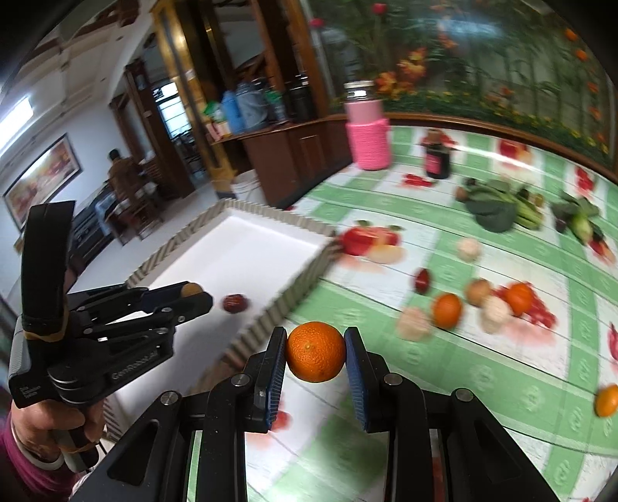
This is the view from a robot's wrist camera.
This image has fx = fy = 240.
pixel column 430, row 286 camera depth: 22.2cm
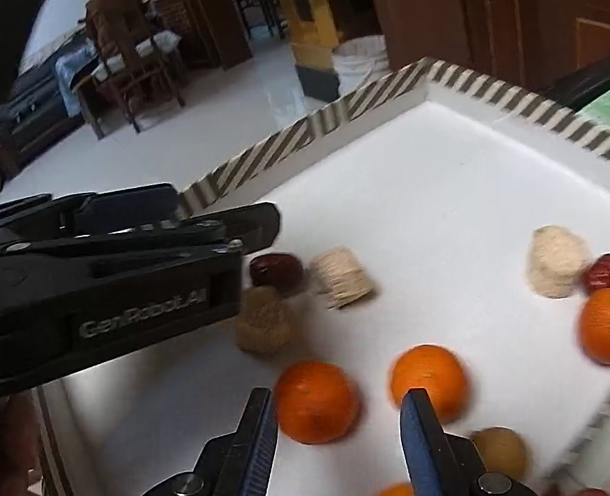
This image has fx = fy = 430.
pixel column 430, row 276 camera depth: 20.5cm
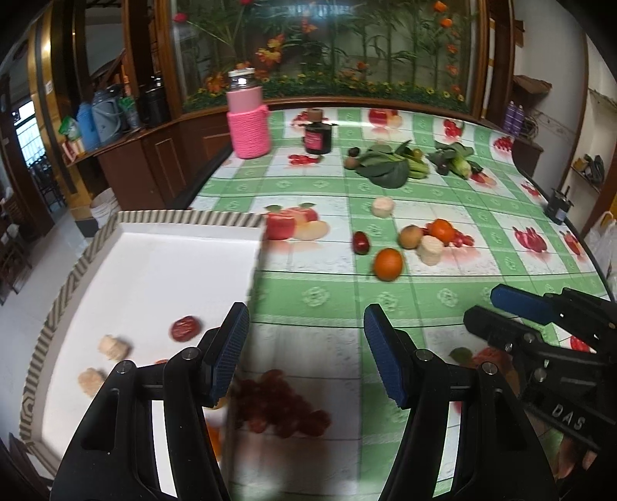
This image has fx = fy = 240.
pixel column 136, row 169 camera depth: 110.1cm
